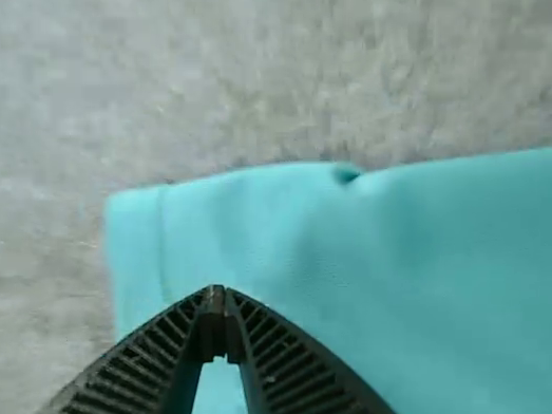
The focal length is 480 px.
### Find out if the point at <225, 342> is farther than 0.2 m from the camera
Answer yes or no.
no

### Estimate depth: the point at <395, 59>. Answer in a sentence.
From where the picture was taken, the point at <395, 59> is about 0.162 m away.

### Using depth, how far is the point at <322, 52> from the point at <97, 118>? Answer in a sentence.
The point at <322, 52> and the point at <97, 118> sit about 0.084 m from each other.

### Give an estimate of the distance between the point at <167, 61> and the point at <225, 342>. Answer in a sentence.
The distance separating the point at <167, 61> and the point at <225, 342> is roughly 0.107 m.

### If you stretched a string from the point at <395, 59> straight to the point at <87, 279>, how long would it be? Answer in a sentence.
The vector from the point at <395, 59> to the point at <87, 279> has a length of 0.129 m.

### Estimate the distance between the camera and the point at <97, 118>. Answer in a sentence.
The point at <97, 118> is at a depth of 0.175 m.

